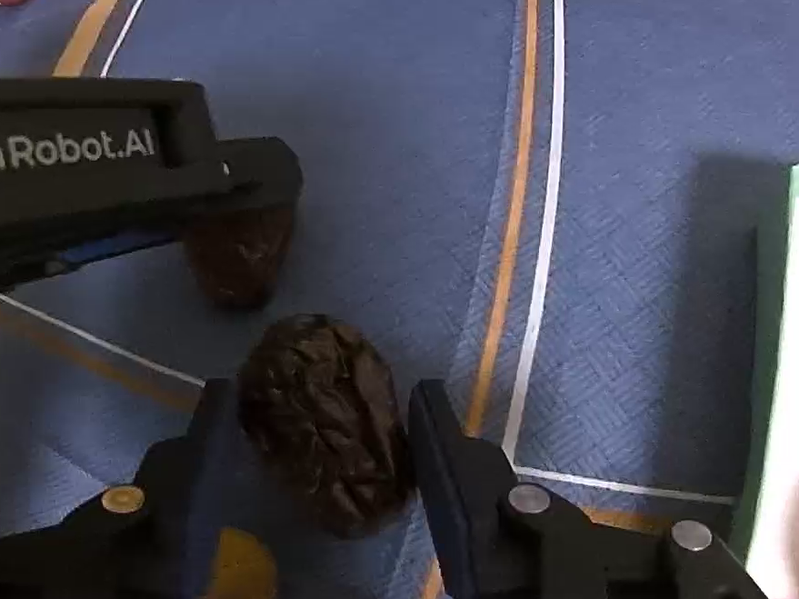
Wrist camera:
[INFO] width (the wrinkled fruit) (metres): 0.03
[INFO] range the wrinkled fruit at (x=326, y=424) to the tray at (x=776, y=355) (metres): 0.10
